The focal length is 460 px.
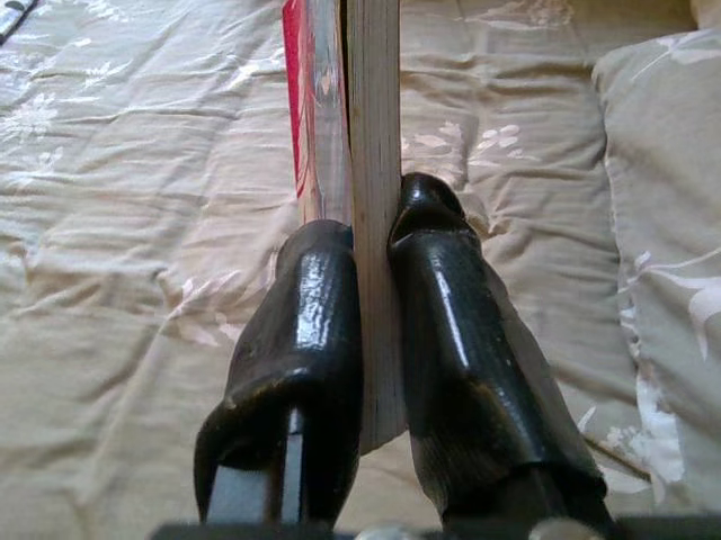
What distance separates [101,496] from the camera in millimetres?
307

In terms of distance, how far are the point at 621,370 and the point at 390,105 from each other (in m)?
0.330

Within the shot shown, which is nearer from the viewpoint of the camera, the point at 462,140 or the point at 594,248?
the point at 594,248

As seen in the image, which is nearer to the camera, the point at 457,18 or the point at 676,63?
the point at 676,63

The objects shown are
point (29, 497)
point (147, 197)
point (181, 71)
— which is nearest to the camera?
point (29, 497)

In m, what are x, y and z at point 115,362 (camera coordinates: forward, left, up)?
(0.364, 0.193, -0.079)

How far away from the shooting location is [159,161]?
498 mm

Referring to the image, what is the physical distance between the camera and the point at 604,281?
0.375m

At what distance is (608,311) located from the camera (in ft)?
1.176

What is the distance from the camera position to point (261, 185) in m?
0.470

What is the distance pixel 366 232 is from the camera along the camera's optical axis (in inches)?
3.06

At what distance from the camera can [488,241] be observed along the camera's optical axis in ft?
1.365

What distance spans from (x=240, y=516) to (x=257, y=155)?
0.470m

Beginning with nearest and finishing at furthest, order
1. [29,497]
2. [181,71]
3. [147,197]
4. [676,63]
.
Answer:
[29,497], [676,63], [147,197], [181,71]

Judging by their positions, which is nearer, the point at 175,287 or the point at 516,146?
the point at 175,287

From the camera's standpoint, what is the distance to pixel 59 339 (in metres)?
0.379

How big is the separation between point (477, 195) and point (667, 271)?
18.3cm

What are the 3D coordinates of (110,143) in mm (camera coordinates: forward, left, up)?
(518, 280, 140)

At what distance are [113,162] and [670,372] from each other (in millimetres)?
547

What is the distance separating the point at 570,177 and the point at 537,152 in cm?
4.5

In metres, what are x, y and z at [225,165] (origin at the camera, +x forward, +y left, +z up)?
(0.490, 0.140, 0.108)

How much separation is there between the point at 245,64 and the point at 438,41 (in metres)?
0.256

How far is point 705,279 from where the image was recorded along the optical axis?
0.286 m
